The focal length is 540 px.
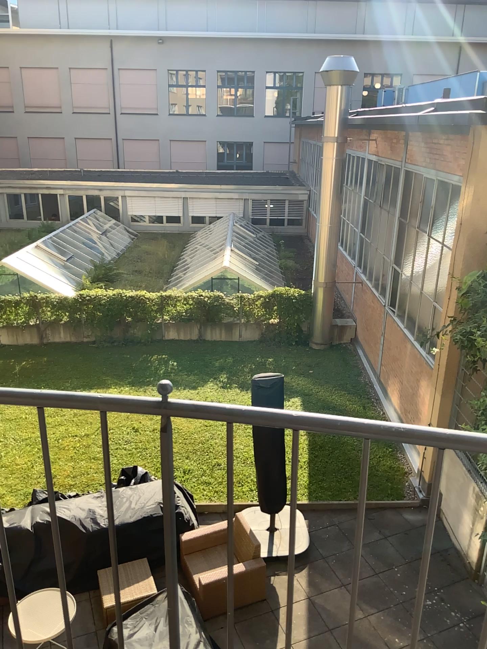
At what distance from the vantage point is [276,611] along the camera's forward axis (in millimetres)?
1130

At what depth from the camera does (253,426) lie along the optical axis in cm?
101

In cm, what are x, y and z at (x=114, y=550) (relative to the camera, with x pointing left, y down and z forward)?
(28, 49, 115)

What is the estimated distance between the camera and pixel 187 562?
3.78 feet

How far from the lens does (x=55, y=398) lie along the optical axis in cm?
104

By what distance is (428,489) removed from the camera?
1000mm

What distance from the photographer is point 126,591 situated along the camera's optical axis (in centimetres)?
118

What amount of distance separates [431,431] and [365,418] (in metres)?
0.68

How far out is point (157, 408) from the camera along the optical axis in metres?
1.02

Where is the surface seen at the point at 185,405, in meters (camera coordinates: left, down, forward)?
(0.11, 0.16, 1.02)

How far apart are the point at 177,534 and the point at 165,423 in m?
0.27

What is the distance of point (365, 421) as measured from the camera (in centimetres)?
95

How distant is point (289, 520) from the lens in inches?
41.8

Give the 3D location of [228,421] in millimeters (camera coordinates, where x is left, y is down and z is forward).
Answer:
(31, 190, 1044)
